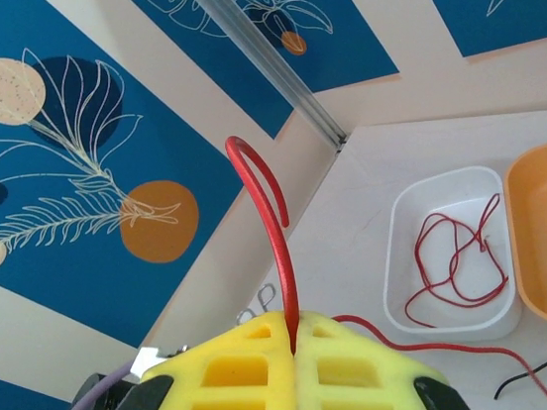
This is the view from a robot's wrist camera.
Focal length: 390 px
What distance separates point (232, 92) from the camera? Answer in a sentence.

From where the picture was taken, point (232, 92) is about 835 millimetres away.

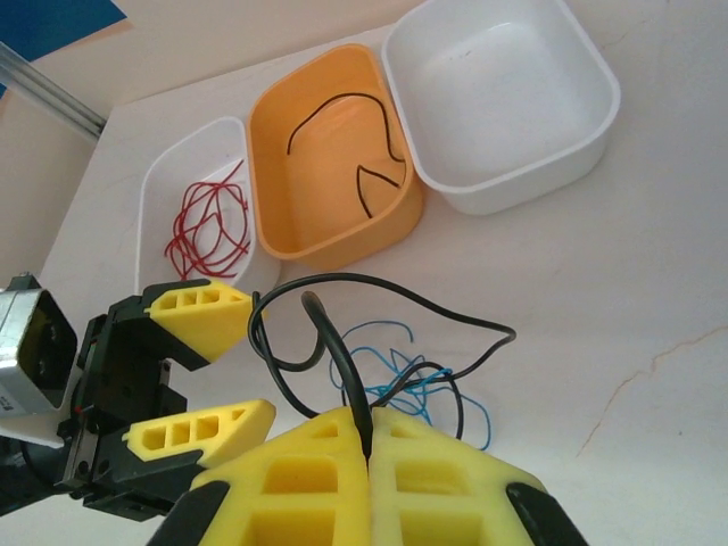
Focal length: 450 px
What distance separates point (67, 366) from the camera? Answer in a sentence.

From where the picture was taken, point (67, 366) is about 211 millimetres away.

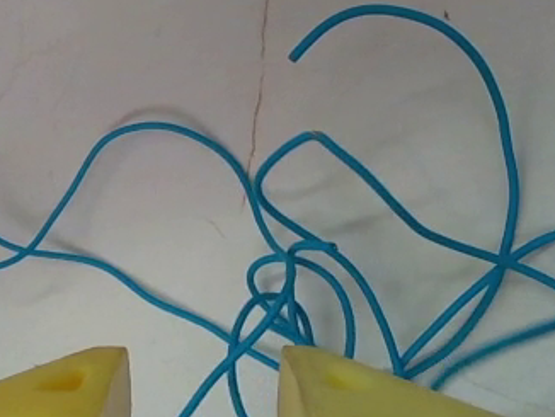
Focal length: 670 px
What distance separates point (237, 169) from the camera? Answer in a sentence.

From where the picture was taken, point (237, 169) is about 168 millimetres away.

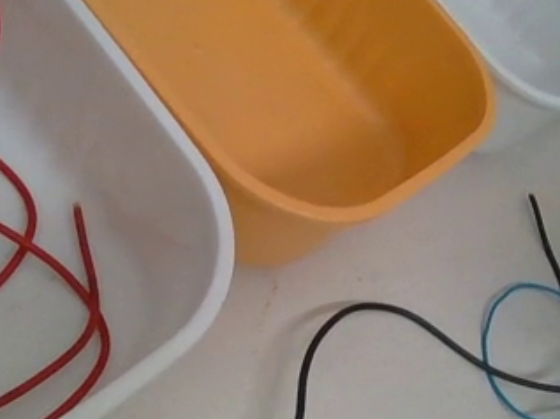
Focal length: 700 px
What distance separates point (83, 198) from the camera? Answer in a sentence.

From where the picture was taken, point (83, 198) is about 262 millimetres away.

